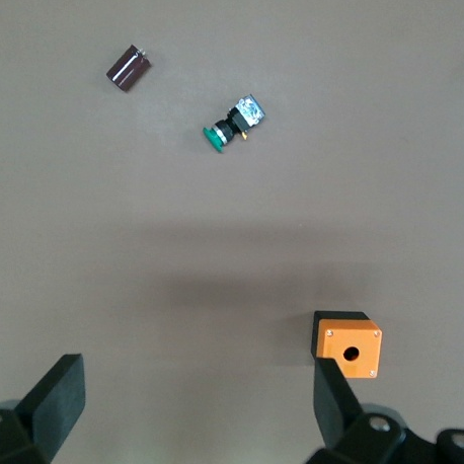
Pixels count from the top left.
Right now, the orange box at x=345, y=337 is 16.2 in from the gripper tips.
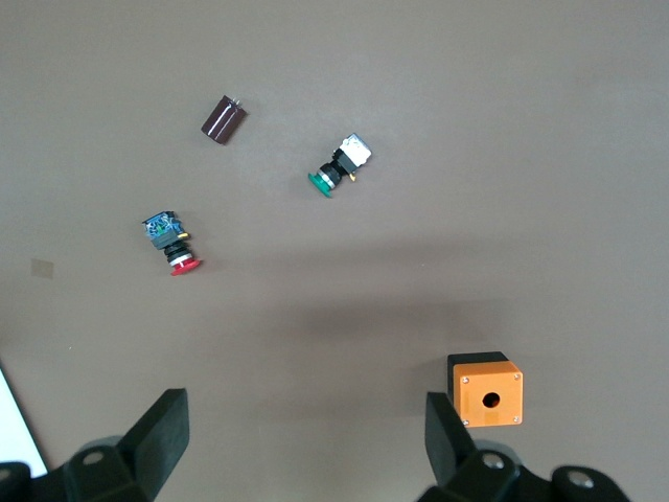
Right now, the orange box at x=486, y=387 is 15.9 in from the gripper tips.
